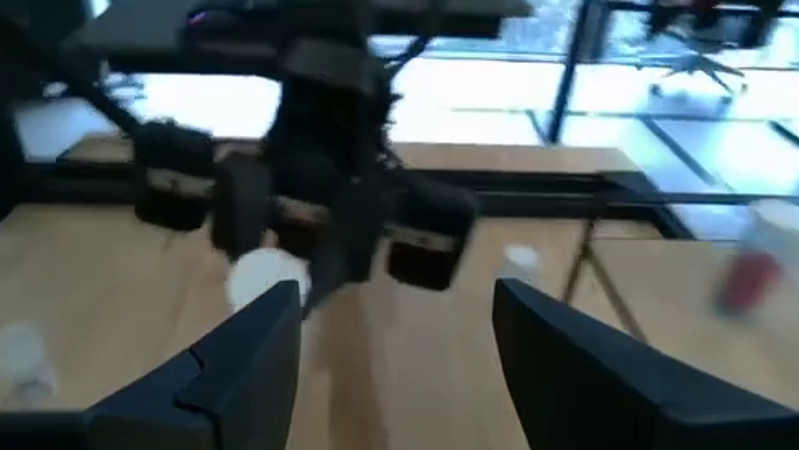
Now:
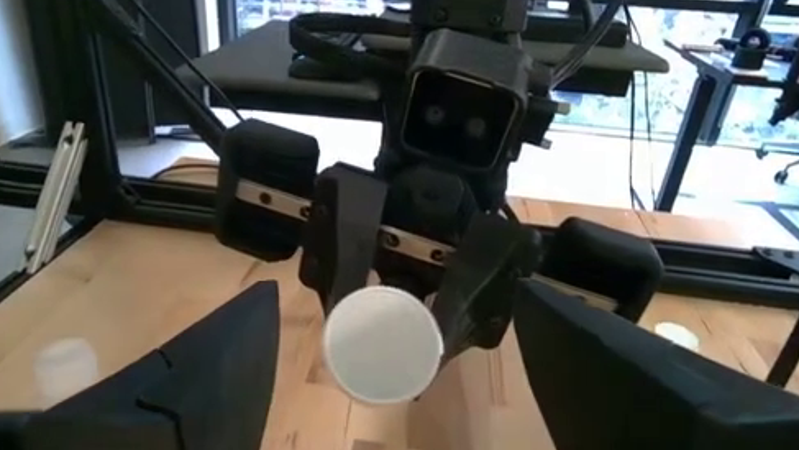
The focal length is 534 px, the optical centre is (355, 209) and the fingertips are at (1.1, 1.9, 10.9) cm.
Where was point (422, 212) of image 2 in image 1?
[303, 184]
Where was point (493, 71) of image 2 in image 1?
[343, 74]
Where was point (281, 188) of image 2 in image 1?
[186, 172]
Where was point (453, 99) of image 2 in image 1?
[317, 95]
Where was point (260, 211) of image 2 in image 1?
[171, 195]
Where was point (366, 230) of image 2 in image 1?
[258, 208]
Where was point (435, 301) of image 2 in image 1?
[316, 252]
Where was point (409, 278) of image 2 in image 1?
[299, 232]
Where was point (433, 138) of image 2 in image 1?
[307, 125]
